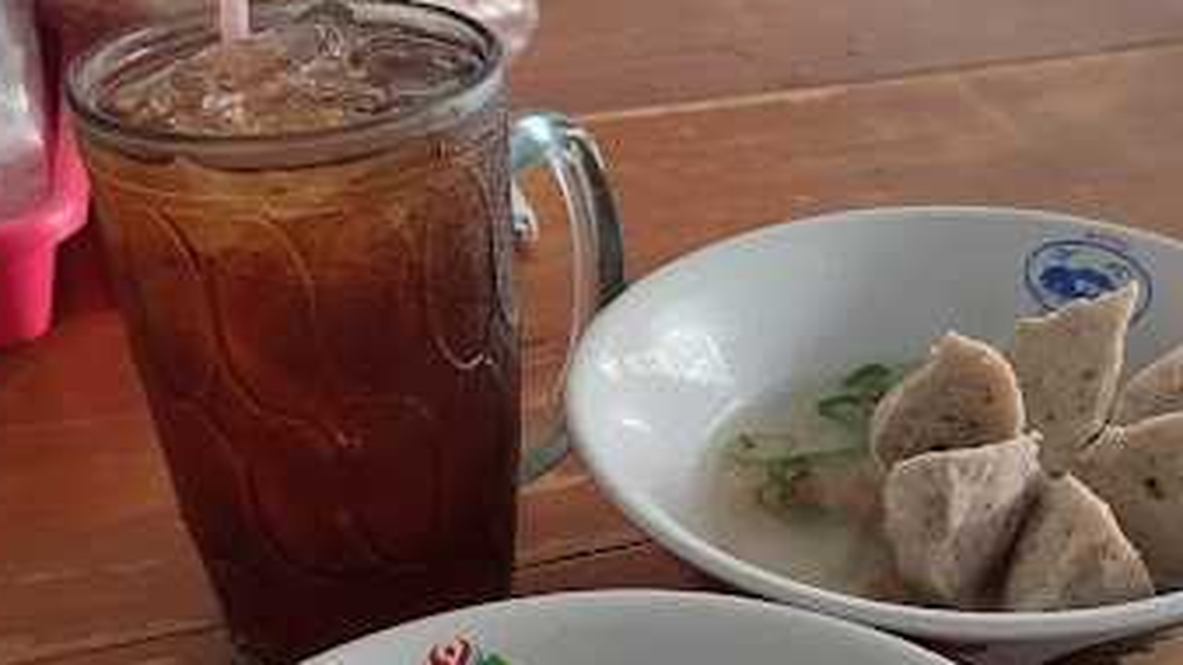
[request] Say which is nearer to the lens: the glass mug of iced tea or the smaller white bowl located at (897, 313). Tell me briefly.
[reply] The glass mug of iced tea, by the look of it.
[request] Relative to the camera, is the spot at (278, 176) nearer than the spot at (855, 8)? Reply YES or NO.
[reply] YES
[request] depth of the spot at (372, 369)
Use cm. Tell me briefly.
[reply] It's 48.9 cm away.
